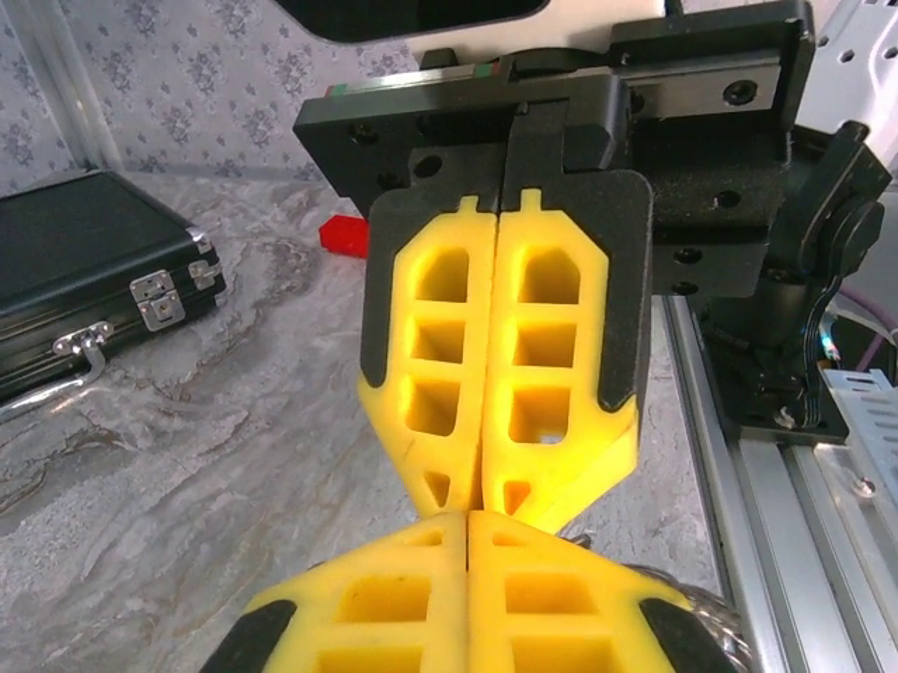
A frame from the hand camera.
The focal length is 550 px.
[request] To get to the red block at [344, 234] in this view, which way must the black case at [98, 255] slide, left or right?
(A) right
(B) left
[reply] (A) right
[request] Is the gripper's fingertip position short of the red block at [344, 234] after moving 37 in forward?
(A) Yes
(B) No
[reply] (B) No
